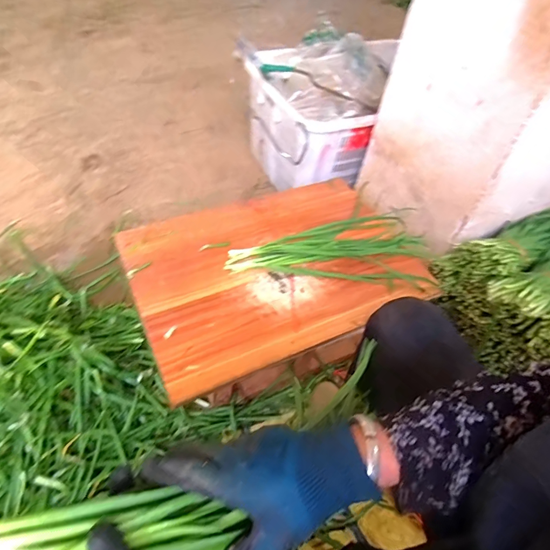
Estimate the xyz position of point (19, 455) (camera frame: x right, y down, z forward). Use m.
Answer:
(-0.456, 0.323, 0.680)

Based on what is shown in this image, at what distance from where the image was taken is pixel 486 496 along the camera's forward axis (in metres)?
0.265

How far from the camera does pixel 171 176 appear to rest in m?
1.381

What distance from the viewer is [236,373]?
61.0cm

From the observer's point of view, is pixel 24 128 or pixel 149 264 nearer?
pixel 149 264

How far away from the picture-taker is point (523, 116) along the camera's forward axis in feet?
2.275

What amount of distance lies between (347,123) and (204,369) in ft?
2.654

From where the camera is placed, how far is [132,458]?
738mm

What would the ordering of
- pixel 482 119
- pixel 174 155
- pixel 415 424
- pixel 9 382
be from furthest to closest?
pixel 174 155 > pixel 482 119 > pixel 9 382 > pixel 415 424

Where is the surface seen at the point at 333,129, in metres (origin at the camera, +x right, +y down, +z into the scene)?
(0.163, -0.405, 1.062)

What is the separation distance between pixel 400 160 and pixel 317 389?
2.091 ft

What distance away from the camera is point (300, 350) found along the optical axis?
2.135 feet

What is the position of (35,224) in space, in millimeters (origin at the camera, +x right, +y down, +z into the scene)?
(-757, -160, 1205)

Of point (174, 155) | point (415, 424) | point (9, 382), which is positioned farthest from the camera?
point (174, 155)

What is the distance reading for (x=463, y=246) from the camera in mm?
881

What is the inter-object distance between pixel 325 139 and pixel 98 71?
156.8cm

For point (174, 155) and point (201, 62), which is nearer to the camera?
point (174, 155)

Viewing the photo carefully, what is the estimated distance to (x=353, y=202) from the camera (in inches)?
36.62

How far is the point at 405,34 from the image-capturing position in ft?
2.897

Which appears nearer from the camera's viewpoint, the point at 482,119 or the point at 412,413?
the point at 412,413

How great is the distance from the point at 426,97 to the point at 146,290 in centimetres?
74.6

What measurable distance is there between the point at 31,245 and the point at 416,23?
1191 millimetres

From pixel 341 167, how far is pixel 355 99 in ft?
0.682
